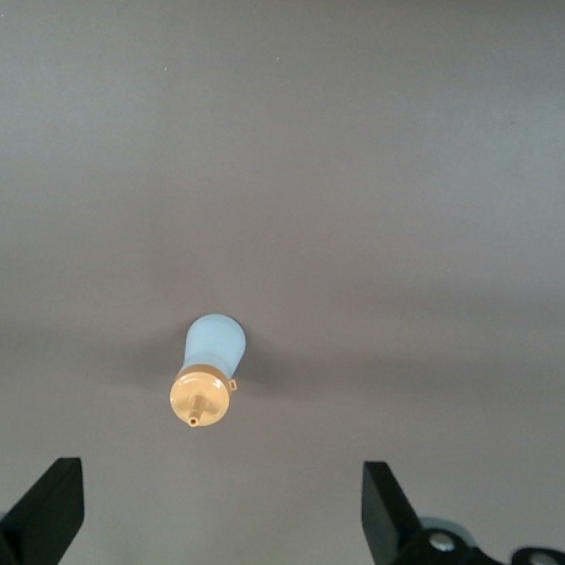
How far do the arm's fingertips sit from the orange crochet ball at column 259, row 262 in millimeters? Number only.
not in view

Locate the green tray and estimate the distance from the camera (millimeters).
can't see any green tray

